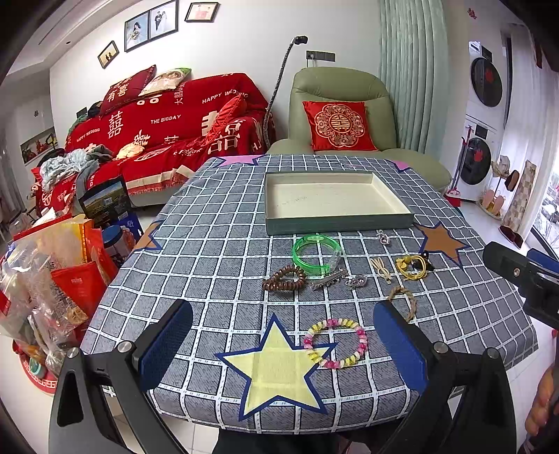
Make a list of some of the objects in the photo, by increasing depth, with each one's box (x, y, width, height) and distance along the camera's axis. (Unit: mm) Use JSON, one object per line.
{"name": "beaded bracelet", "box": [303, 318, 65, 51], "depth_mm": 203}
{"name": "brown braided bracelet", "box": [387, 286, 29, 36], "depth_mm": 261}
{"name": "brown braided bracelet", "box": [262, 265, 44, 26], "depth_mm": 275}
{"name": "green bangle", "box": [292, 234, 49, 41], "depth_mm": 297}
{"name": "yellow hair tie", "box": [396, 255, 31, 25], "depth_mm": 301}
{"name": "shallow rectangular box", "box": [264, 171, 150, 64], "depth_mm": 450}
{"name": "red cushion", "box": [205, 94, 42, 50], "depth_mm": 1088}
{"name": "red cushion", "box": [303, 101, 75, 50], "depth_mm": 1124}
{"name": "green armchair", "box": [268, 67, 183, 125], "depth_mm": 1182}
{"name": "red sofa", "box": [34, 73, 233, 138], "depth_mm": 1450}

